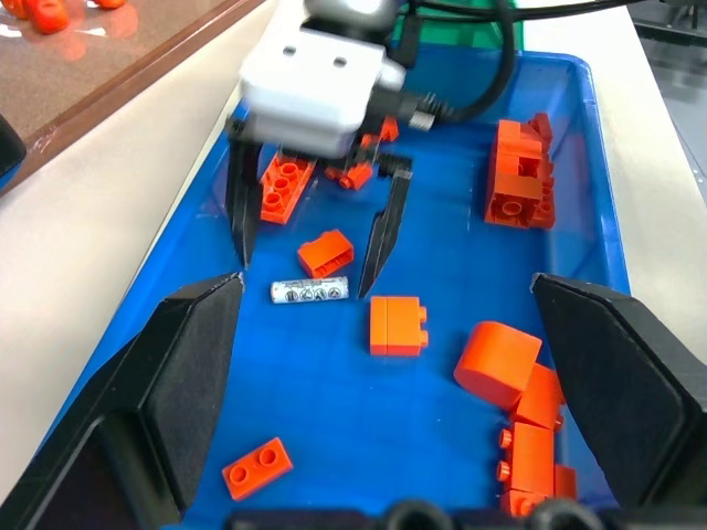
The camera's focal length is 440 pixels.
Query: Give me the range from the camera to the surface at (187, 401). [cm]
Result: 7.0 cm
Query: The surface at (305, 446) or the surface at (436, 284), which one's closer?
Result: the surface at (305, 446)
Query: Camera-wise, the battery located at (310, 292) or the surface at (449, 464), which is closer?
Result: the surface at (449, 464)
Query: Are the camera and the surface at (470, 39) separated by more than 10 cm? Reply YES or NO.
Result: YES
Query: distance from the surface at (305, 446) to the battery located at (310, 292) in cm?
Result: 7.9 cm
